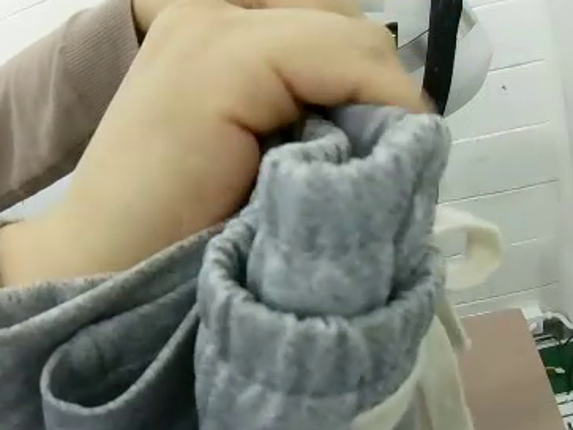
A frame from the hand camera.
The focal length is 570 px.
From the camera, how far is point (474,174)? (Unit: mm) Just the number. 1677
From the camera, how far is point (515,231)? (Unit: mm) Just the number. 1715
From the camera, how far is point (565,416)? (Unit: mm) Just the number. 767
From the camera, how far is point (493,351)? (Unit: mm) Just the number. 756
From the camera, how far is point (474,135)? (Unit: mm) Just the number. 1631
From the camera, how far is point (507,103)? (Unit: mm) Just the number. 1574
